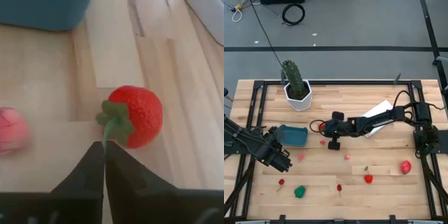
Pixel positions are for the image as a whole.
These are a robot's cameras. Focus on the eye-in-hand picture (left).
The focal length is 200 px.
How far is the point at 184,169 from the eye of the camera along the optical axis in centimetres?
15.3

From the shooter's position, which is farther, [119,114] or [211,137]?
[211,137]

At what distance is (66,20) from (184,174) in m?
0.14

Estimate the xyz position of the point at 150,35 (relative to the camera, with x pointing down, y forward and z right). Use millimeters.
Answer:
(-71, 193, 35)

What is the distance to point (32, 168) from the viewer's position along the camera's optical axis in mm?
118

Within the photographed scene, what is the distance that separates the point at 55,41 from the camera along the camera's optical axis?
157 mm

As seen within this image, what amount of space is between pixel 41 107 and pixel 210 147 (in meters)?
0.13

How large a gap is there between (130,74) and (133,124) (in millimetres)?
59

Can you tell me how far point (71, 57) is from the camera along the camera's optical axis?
157 mm

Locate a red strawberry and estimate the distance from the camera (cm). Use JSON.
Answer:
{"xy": [138, 117], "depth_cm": 12.2}

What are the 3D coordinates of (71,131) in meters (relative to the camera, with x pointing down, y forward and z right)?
(0.013, 0.135, -0.027)

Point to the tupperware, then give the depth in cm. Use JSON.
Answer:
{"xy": [31, 12], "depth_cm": 12.9}

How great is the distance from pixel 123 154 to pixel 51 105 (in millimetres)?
71

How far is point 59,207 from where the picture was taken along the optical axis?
3.4 centimetres

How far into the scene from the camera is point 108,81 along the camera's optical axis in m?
0.16

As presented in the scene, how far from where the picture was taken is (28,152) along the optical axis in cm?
12.1

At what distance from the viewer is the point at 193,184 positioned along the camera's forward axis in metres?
0.15

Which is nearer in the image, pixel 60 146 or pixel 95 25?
pixel 60 146

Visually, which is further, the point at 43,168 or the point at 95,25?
the point at 95,25
